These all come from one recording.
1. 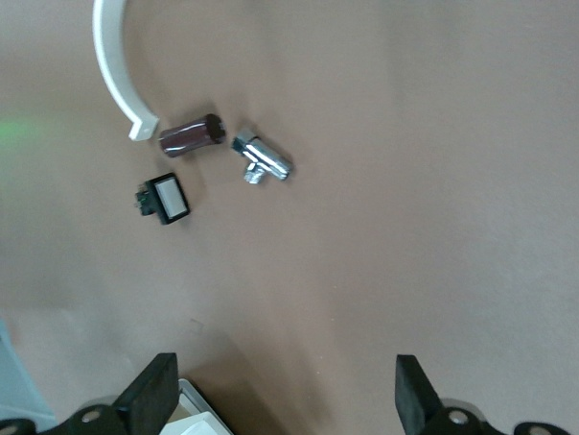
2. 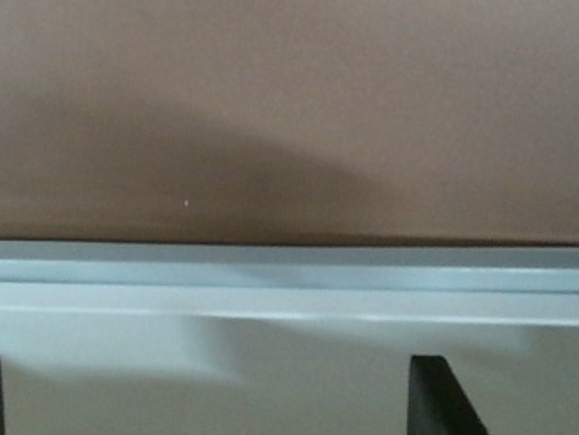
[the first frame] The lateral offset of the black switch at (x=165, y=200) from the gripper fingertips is fourteen centimetres to the left.
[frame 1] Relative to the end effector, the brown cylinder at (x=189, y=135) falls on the left.
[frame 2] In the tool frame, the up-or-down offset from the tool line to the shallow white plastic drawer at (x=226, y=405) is two centimetres down.
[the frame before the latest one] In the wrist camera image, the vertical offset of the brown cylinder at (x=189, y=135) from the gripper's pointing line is fourteen centimetres up.
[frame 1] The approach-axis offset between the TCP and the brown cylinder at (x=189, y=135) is twenty centimetres.
